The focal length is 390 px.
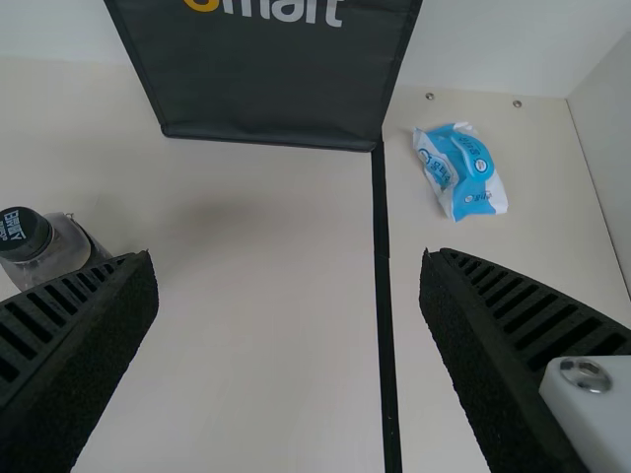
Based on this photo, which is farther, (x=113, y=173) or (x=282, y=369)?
(x=113, y=173)

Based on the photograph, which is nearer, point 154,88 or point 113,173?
point 154,88

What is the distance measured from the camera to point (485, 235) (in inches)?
19.52

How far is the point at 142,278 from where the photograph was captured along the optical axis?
0.107 metres

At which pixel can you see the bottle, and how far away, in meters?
[54, 251], 0.303 meters

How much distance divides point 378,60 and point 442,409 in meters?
0.373

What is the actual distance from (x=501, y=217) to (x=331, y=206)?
22.5 centimetres

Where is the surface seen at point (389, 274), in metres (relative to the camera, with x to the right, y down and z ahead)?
(0.088, 0.045, 0.462)

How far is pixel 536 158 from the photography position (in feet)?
1.828

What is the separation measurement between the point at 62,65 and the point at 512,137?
0.671m

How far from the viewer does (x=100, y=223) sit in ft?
1.514

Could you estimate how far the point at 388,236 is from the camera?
19.06 inches

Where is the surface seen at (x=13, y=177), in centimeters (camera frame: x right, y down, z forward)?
(-37.9, -7.3, 47.9)

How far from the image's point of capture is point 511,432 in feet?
0.211

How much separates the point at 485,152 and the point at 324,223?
0.709ft

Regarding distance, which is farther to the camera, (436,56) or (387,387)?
(436,56)

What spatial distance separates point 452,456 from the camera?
38.4 centimetres

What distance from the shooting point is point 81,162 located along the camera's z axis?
0.496 meters
